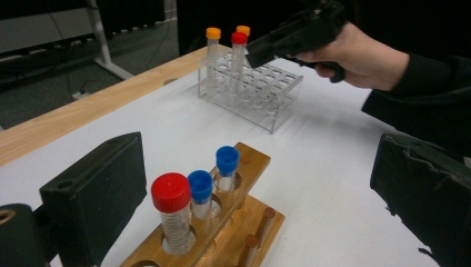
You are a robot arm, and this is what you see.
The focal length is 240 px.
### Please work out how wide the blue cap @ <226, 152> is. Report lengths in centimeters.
1.5 centimeters

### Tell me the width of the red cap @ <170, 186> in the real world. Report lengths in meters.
0.019 meters

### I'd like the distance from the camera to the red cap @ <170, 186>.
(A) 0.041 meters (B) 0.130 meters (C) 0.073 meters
(B) 0.130 meters

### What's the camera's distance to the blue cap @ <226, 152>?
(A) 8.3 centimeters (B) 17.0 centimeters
(B) 17.0 centimeters

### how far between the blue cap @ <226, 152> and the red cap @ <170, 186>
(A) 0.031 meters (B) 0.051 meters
(B) 0.051 meters

